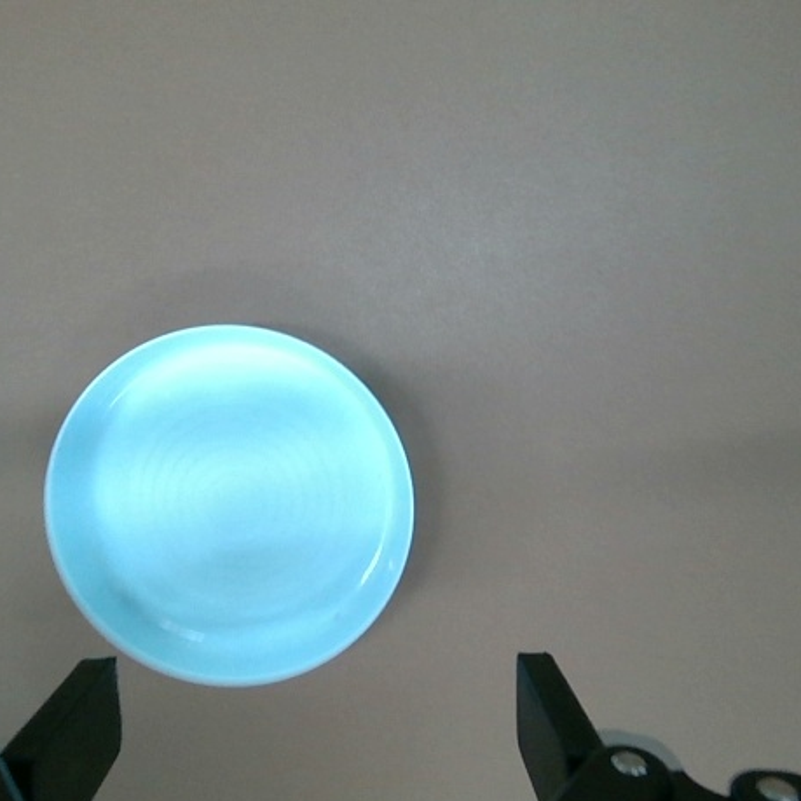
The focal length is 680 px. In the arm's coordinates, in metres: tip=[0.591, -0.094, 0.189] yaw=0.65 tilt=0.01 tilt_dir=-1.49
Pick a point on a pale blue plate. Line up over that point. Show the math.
Pale blue plate: pixel (231, 527)
Going straight down, the gripper lands at: (339, 490)
Error right in the picture: about -0.058 m
Error up in the picture: about -0.020 m
Picture right, in the arm's axes = (cos(yaw), sin(yaw)) = (cos(0.65), sin(0.65)) = (0.796, 0.605)
Picture up, in the arm's axes = (-sin(yaw), cos(yaw)) = (-0.605, 0.796)
Move = error right * picture right + error up * picture up = -0.058 * (0.796, 0.605) + (-0.020) * (-0.605, 0.796) = (-0.034, -0.051) m
New position = tip + move = (0.591, -0.094) + (-0.034, -0.051) = (0.557, -0.145) m
Length of the move = sqrt((-0.034)^2 + (-0.051)^2) = 0.061 m
Already lined up (within 0.02 m)? 0.061 >= 0.02, so no
